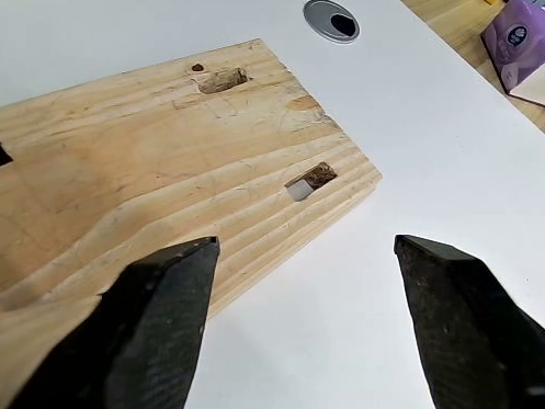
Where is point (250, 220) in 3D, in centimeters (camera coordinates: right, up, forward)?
(-1.2, -0.9, 18.0)

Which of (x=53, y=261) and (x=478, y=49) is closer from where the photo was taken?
(x=53, y=261)

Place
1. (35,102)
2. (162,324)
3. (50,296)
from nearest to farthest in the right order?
1. (162,324)
2. (50,296)
3. (35,102)

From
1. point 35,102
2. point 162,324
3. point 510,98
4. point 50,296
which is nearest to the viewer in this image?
point 162,324

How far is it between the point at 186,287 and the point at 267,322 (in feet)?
0.351

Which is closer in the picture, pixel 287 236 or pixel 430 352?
pixel 430 352

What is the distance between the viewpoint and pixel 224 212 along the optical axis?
178mm

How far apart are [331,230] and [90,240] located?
133mm

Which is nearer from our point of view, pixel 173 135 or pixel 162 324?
pixel 162 324

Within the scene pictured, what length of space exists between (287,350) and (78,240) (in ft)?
0.373

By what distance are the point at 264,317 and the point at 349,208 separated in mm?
90

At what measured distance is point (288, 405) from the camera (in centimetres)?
15.9

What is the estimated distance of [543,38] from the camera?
0.366 m

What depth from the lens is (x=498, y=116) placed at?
0.354 meters

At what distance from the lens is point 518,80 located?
37.9 centimetres

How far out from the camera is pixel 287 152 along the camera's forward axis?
211mm

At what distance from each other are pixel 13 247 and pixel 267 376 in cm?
12.8

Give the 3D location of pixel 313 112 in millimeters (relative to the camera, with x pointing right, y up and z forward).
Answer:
(29, 64, 239)

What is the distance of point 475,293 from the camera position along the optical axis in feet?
0.197

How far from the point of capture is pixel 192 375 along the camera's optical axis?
8.4 cm

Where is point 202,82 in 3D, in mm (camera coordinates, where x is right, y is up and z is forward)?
(-45, 79, 231)

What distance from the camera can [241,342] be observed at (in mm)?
168

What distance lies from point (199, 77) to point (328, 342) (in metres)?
0.187
